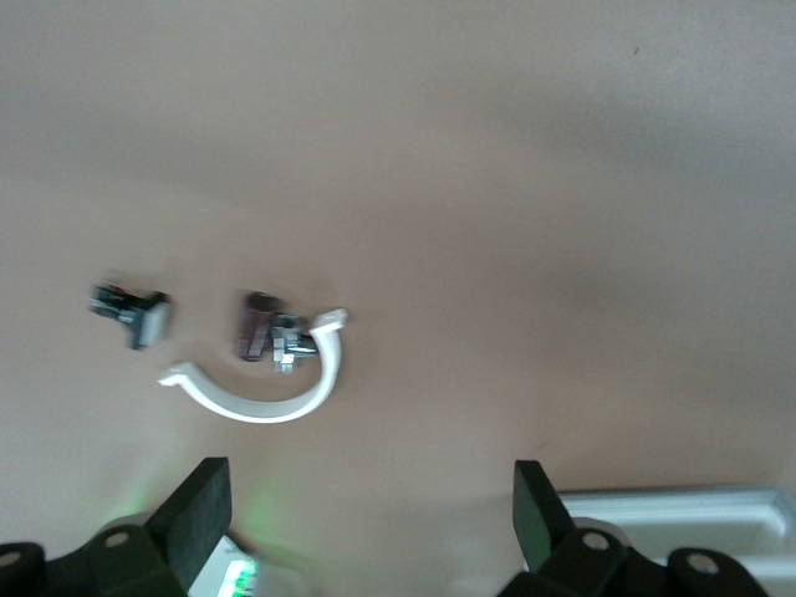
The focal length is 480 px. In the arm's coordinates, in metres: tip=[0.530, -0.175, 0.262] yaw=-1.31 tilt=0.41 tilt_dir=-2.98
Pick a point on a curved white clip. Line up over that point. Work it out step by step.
Curved white clip: pixel (250, 411)
Spot straight below the gripper: (401, 223)
Error right in the picture ≈ -0.161 m
Error up in the picture ≈ -0.201 m
Picture right, in the arm's axes = (cos(yaw), sin(yaw)) = (cos(-1.31), sin(-1.31)) = (0.258, -0.966)
Picture up, in the arm's axes = (-sin(yaw), cos(yaw)) = (0.966, 0.258)
Move = error right × picture right + error up × picture up = -0.161 × (0.258, -0.966) + (-0.201) × (0.966, 0.258) = (-0.236, 0.104) m
New position = tip + move = (0.530, -0.175) + (-0.236, 0.104) = (0.294, -0.071) m
Distance to move = √((-0.236)² + 0.104²) = 0.258 m
Lined up to begin with (within 0.02 m)? 0.258 ≥ 0.02, so no
